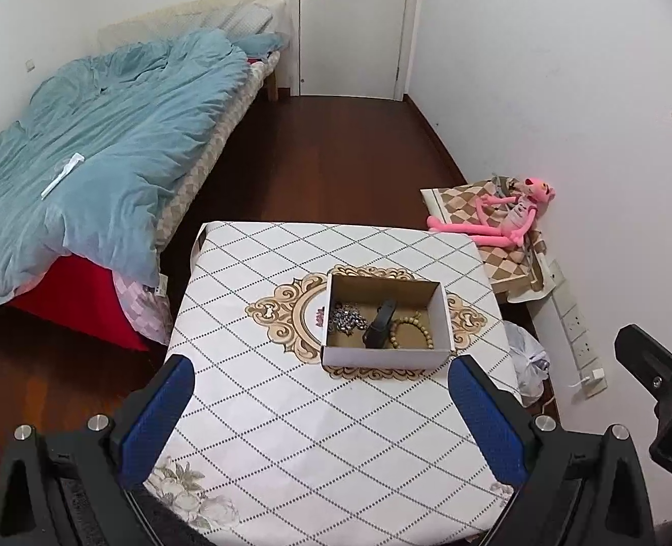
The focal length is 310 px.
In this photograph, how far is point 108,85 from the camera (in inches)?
46.66

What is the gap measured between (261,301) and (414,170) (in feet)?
4.55

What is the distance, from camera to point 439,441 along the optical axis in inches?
14.86

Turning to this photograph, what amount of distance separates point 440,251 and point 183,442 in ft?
1.86

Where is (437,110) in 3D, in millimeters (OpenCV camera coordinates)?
(657, -1021, 1711)

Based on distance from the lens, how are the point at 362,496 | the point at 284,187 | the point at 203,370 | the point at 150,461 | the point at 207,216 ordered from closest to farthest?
1. the point at 150,461
2. the point at 362,496
3. the point at 203,370
4. the point at 207,216
5. the point at 284,187

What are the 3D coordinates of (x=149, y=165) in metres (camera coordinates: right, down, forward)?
(-0.391, -0.228, 0.544)

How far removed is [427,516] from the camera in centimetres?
30.7

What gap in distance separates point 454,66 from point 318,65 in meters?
1.15

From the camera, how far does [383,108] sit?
7.164ft

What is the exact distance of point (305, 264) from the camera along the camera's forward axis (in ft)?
1.85

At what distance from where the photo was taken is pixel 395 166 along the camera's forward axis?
5.341ft

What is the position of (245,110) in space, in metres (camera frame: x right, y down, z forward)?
(-0.377, -0.687, 1.149)

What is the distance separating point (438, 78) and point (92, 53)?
259.6 cm

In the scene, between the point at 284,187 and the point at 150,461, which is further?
the point at 284,187

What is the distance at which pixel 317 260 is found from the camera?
1.872 ft

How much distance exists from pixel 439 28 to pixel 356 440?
7.021ft

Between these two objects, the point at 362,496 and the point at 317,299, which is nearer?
the point at 362,496

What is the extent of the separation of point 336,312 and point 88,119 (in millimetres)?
1195

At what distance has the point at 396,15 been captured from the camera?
169.8 cm

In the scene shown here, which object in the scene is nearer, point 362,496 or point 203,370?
point 362,496

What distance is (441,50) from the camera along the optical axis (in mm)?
1471

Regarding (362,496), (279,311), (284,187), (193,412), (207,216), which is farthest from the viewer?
(284,187)
